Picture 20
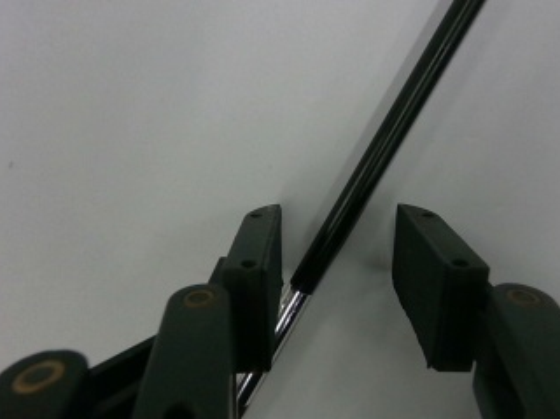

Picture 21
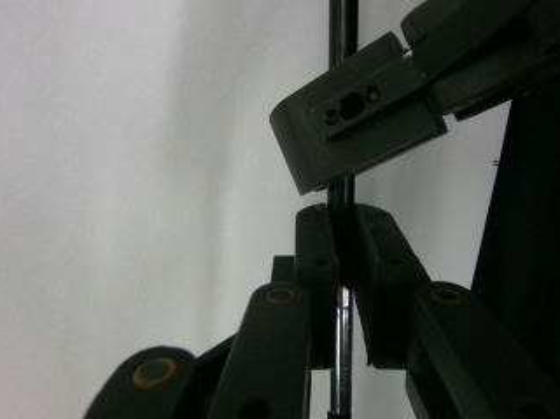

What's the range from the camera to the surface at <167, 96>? The surface at <167, 96> sits 16.8 cm from the camera.
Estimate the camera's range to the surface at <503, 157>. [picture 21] Looking through the camera, the surface at <503, 157> is about 18.6 cm away.
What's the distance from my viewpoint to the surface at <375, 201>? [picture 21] The camera depth at the surface at <375, 201> is 18.2 cm.
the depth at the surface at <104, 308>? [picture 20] Along the camera's viewing axis, the surface at <104, 308> is 12.1 cm out.
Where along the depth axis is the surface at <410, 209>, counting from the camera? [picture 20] From the lens, the surface at <410, 209> is about 9.7 cm away.
